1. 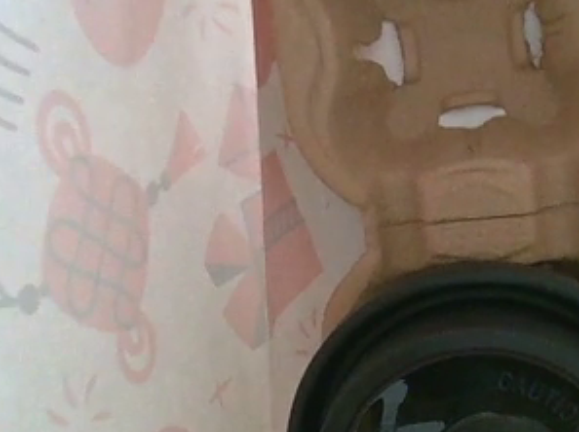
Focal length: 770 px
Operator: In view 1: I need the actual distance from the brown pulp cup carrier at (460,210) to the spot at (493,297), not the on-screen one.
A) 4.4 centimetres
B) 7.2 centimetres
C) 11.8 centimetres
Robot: B
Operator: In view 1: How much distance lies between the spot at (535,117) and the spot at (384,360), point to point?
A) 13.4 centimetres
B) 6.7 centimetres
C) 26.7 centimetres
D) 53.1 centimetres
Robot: A
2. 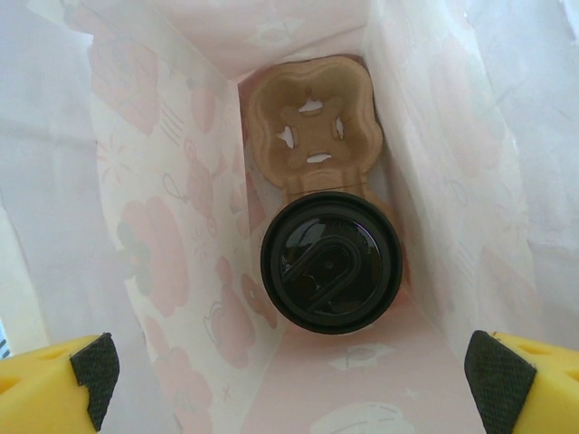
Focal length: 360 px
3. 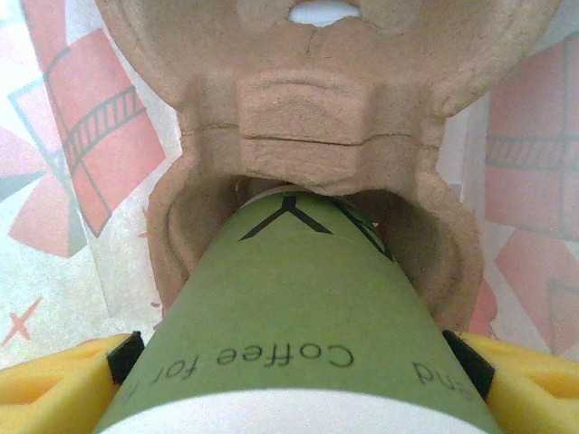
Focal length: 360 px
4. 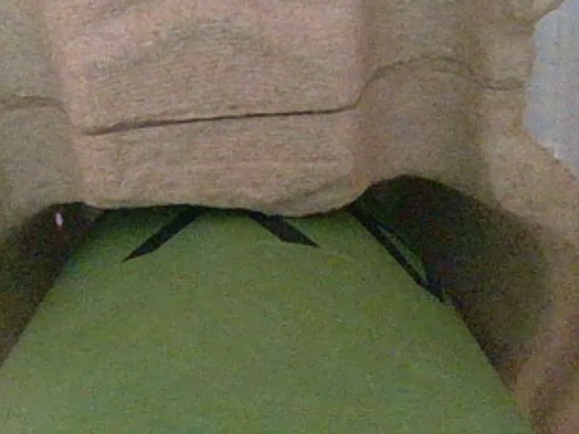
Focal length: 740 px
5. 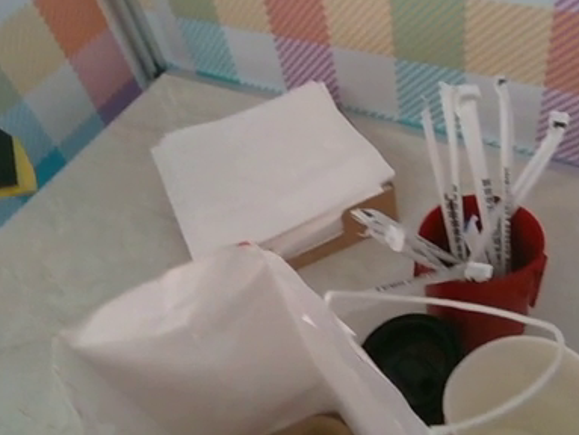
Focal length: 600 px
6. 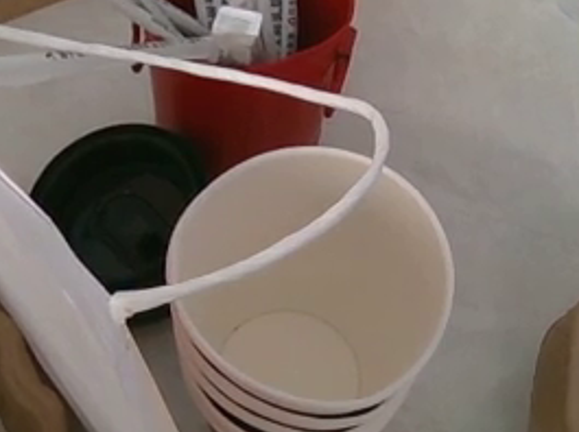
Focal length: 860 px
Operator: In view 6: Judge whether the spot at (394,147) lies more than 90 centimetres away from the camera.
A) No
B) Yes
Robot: A
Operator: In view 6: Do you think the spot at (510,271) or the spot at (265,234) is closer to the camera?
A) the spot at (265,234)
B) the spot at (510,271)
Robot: A
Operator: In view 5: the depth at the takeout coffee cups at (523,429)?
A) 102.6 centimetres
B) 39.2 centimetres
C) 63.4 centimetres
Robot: B
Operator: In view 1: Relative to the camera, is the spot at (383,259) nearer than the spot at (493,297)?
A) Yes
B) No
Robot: B
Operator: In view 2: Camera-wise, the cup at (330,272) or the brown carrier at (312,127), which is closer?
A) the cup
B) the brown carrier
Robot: A
